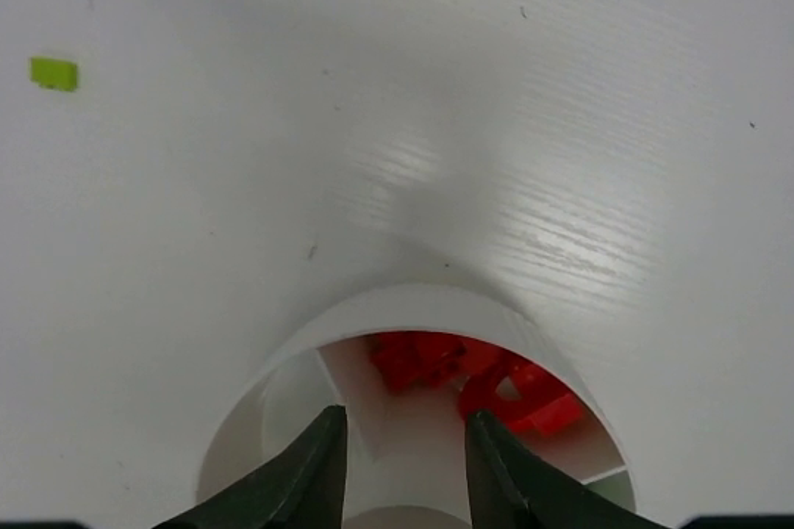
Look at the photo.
**Question:** Check whether the lime-green brick at <58, 75> sits less than 32 centimeters away from the jaw tips. True or false?
**Answer:** True.

